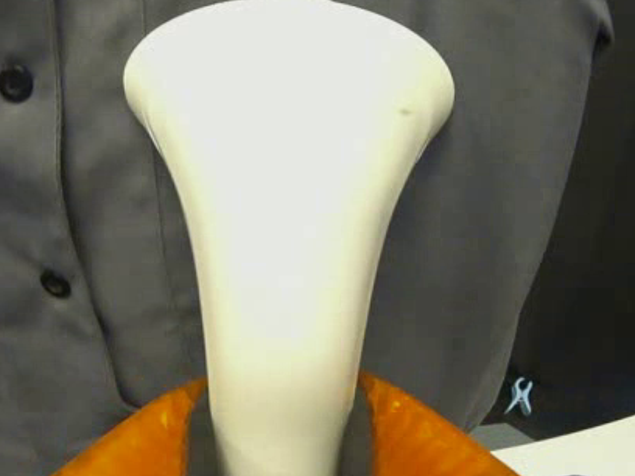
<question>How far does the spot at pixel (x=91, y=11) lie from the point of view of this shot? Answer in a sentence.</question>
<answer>It's about 15.8 centimetres away.</answer>
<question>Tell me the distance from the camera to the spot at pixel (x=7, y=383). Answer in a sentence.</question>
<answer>The spot at pixel (x=7, y=383) sits about 23.2 centimetres away.</answer>
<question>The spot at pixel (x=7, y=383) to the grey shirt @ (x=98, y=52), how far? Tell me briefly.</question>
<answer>Just about 20.6 centimetres.</answer>
